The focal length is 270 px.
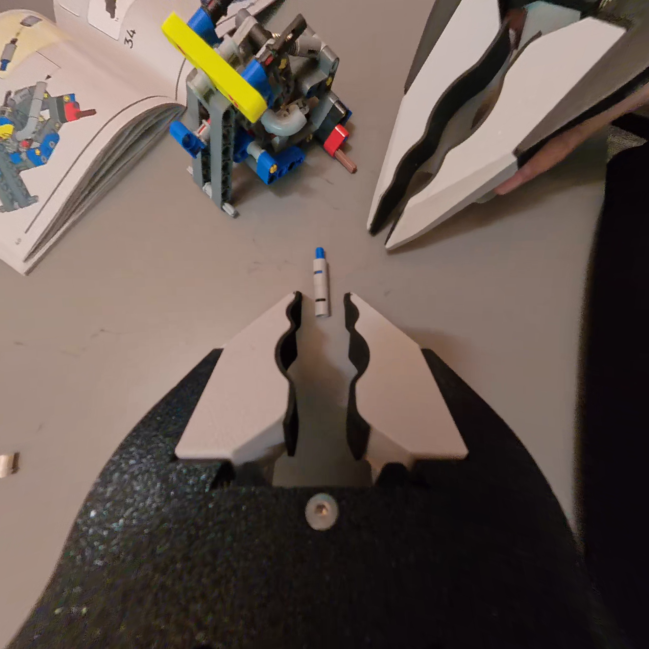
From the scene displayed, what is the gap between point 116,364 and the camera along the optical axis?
143 millimetres

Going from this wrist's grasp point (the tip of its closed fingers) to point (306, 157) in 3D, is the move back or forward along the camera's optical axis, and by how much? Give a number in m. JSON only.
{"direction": "forward", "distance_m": 0.019}

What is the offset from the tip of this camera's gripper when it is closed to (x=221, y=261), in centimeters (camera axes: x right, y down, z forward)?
(-5.9, -2.2, 0.4)

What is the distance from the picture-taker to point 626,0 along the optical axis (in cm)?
8.6

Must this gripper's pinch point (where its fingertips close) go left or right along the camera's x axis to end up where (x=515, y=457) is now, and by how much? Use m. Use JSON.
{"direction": "right", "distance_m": 0.044}

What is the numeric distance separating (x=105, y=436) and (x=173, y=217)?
0.122 meters

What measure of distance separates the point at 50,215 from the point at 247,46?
0.435 feet

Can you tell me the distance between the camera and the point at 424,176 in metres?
0.173

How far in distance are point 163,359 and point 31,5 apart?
0.258 metres

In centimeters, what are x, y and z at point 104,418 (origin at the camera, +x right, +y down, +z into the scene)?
(-11.1, 4.7, 13.7)

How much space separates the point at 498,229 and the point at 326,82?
13.1 centimetres

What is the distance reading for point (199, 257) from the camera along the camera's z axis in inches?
6.14

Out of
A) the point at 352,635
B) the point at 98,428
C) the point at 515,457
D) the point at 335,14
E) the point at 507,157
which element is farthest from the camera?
the point at 335,14

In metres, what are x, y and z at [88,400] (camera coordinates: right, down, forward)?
(-0.120, 0.038, 0.138)

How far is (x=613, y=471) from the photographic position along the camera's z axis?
0.135 meters

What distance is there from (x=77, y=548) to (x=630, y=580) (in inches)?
8.24

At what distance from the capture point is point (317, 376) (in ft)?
0.483

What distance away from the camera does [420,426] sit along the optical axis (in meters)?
0.070

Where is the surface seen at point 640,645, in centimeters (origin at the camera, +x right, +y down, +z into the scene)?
(13.6, 13.8, 11.7)

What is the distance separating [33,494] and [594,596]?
0.204 meters

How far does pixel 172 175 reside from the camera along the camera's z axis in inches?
6.48

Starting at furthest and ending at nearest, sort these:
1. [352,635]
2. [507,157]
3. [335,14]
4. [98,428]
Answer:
[335,14], [98,428], [507,157], [352,635]

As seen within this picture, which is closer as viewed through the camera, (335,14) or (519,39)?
(519,39)

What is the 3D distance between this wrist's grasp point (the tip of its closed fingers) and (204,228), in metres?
0.082

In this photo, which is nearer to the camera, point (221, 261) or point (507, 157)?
point (507, 157)

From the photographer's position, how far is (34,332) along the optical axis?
14.3 centimetres

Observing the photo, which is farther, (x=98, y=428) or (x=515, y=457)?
(x=98, y=428)
